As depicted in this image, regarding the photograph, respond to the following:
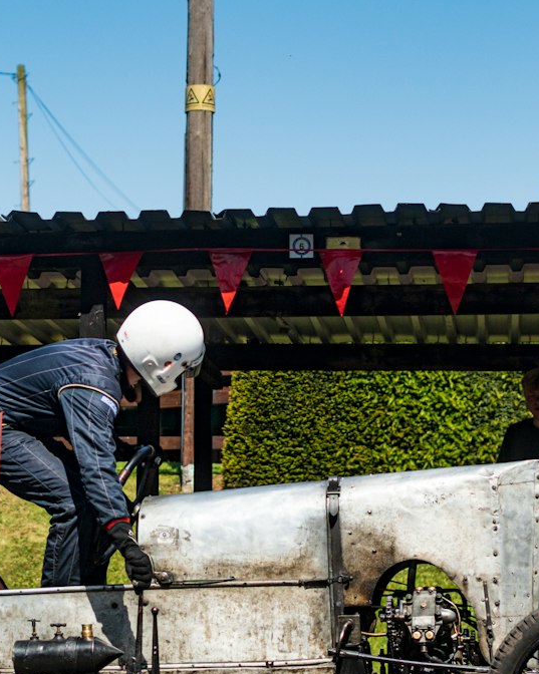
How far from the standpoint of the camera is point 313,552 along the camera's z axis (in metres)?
6.51

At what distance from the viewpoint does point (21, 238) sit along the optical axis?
923cm

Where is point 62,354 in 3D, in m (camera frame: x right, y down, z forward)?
(-0.91, 0.08, 7.01)

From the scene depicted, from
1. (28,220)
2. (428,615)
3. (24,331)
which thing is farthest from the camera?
(24,331)

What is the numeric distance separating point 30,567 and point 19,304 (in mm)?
7503

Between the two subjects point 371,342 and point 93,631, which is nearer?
point 93,631

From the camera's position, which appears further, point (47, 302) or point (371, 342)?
point (371, 342)

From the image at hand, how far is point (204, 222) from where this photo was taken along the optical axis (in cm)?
887

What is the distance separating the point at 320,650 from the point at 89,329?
10.4 ft

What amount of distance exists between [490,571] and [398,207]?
8.89 feet

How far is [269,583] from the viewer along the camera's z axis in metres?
6.50

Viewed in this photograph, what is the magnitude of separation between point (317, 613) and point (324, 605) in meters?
0.04

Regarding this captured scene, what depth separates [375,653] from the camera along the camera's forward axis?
21.8ft

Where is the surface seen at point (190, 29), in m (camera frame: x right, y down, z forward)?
(-0.69, -2.68, 13.89)

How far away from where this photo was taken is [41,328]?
1160 cm

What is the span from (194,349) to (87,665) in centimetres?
148

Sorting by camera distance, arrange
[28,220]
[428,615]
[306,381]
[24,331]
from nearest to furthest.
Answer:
[428,615] < [28,220] < [24,331] < [306,381]

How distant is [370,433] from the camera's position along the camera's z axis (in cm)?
1818

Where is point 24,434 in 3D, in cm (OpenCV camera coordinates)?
(-109, 44, 709)

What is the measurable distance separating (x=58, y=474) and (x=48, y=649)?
2.73ft

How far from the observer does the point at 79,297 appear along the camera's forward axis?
9969mm

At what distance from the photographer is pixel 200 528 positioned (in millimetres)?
6586

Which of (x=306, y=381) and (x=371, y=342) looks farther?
(x=306, y=381)
